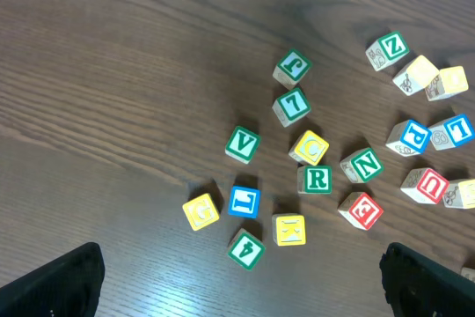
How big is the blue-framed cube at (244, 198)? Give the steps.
Actual size ≈ 3.1 cm
Edge pixels: (242, 217), (246, 187)
Size in the image = √((246 - 242)² + (217 - 187)²) = 30 px
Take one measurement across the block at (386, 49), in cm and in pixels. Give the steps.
Actual size ≈ 3.4 cm
Edge pixels: (379, 38), (394, 63)
Size in the image = √((394 - 379)² + (63 - 38)²) = 29 px
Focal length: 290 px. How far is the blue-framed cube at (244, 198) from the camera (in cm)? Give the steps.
Distance = focal length × actual size / size in the image = 290 × 3.1 / 30 = 30.0 cm
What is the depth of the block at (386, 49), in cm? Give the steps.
Distance = focal length × actual size / size in the image = 290 × 3.4 / 29 = 34.0 cm
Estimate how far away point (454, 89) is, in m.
0.33
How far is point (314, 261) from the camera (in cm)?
32.9
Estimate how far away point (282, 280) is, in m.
0.33
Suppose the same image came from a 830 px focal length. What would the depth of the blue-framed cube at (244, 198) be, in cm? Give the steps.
Distance = focal length × actual size / size in the image = 830 × 3.1 / 30 = 85.8 cm
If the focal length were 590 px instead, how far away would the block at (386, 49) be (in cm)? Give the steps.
Distance = focal length × actual size / size in the image = 590 × 3.4 / 29 = 69.2 cm
